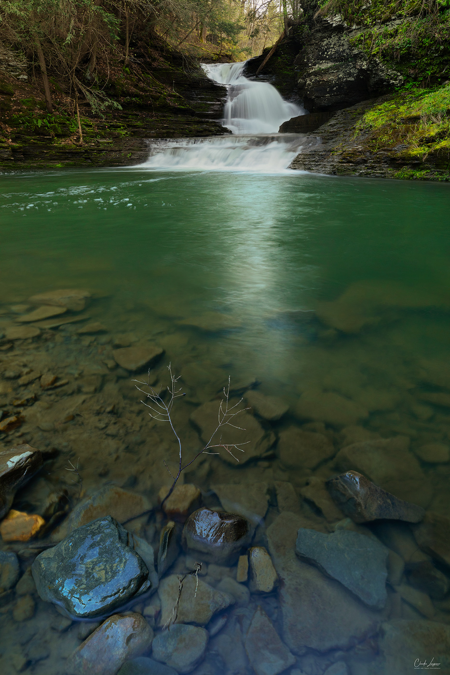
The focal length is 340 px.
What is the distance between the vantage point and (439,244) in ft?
17.5

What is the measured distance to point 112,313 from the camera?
11.0 feet

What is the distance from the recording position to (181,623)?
1.26 metres

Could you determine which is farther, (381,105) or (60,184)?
(381,105)

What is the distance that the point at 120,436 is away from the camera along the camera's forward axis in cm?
206

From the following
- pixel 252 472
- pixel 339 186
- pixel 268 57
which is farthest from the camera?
pixel 268 57

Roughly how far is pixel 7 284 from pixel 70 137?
49.8ft

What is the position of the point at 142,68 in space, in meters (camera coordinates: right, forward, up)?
(-4.77, 19.94, 15.58)

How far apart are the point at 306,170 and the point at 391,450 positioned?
1290 centimetres

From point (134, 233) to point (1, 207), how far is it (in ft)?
13.9

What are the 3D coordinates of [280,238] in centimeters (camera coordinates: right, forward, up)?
(93, 575, 165)

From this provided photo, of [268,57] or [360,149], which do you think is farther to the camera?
[268,57]

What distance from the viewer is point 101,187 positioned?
10508 mm

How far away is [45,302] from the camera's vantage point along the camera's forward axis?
3445mm

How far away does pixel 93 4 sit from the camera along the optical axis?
13.2 meters

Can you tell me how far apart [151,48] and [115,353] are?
2585 centimetres

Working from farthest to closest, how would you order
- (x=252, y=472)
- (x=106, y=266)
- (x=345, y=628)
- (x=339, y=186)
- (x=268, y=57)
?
1. (x=268, y=57)
2. (x=339, y=186)
3. (x=106, y=266)
4. (x=252, y=472)
5. (x=345, y=628)

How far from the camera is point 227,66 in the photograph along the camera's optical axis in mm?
24922

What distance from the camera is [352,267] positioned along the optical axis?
14.7ft

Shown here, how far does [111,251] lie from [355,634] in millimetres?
4994

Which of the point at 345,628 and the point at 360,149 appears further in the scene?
the point at 360,149

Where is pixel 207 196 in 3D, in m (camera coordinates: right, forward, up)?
(-0.47, 9.14, 3.73)

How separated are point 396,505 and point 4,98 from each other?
65.7ft
